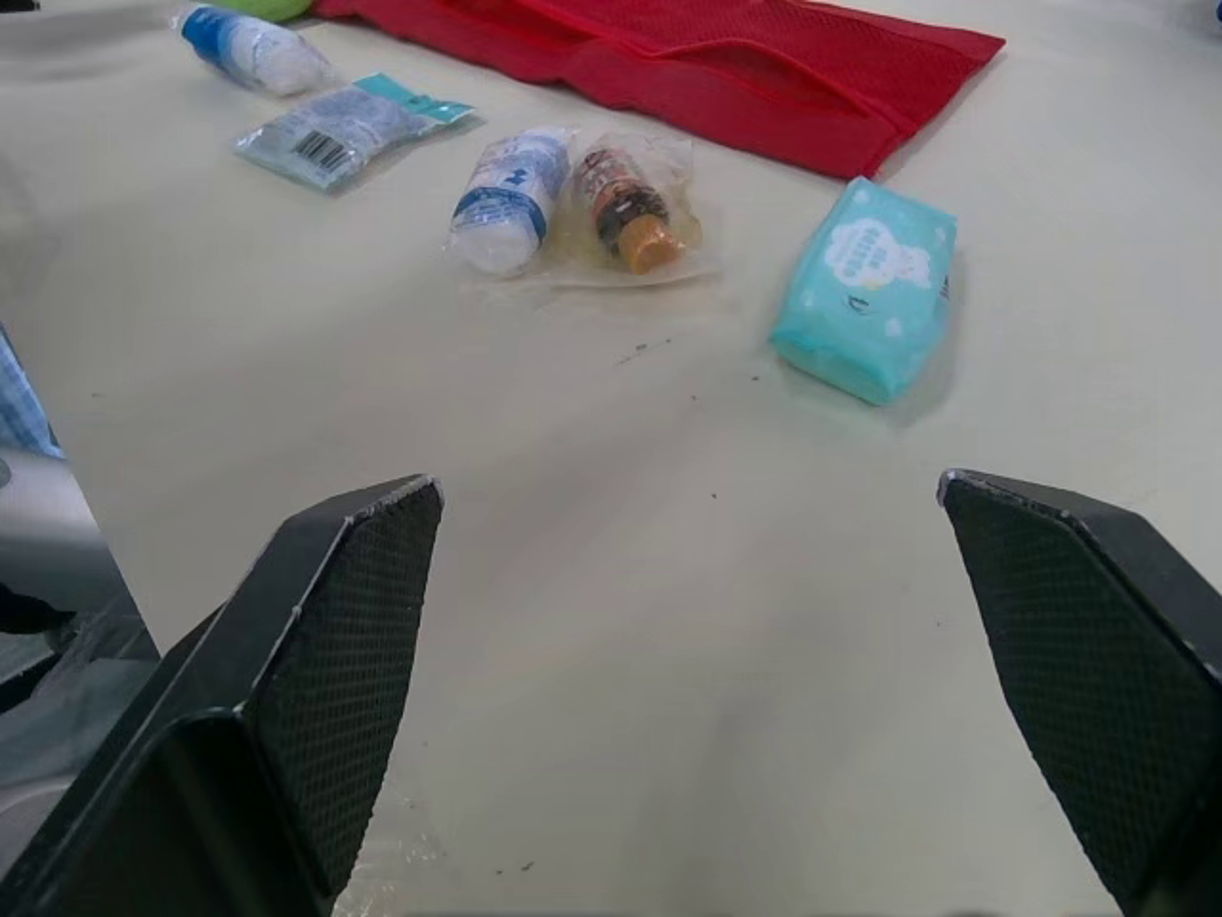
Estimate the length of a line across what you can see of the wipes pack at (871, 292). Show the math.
Physical size: about 4.9 cm
Edges: (799, 263), (945, 323)
Size in pixels = sqrt((945 - 799)^2 + (323 - 263)^2) = 158 px
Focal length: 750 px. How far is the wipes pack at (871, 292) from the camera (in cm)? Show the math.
Distance = focal length * physical size / size in pixels = 750 * 4.9 / 158 = 23.3 cm
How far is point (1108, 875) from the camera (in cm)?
6.9
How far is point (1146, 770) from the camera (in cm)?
6.4
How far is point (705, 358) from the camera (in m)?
0.238
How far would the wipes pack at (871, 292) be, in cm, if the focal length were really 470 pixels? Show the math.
Distance = focal length * physical size / size in pixels = 470 * 4.9 / 158 = 14.6 cm
